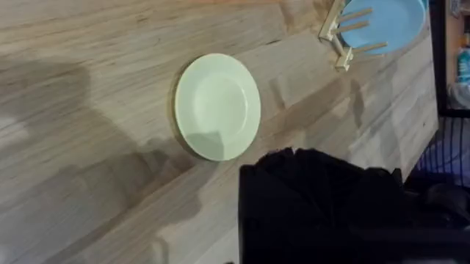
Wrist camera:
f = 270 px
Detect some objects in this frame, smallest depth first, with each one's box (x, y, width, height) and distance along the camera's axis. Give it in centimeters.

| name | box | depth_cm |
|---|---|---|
| white plate | [175, 54, 86, 107] | 29.1 |
| light blue plate | [341, 0, 85, 54] | 39.7 |
| wooden dish rack | [319, 0, 69, 71] | 41.2 |

